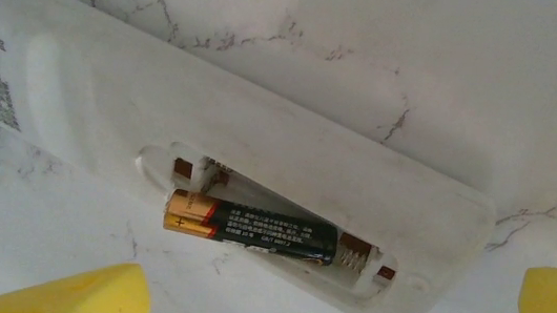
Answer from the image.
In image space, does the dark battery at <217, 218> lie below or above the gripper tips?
Above
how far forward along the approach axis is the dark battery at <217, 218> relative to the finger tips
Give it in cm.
1.2 cm
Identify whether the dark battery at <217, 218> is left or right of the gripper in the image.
Left
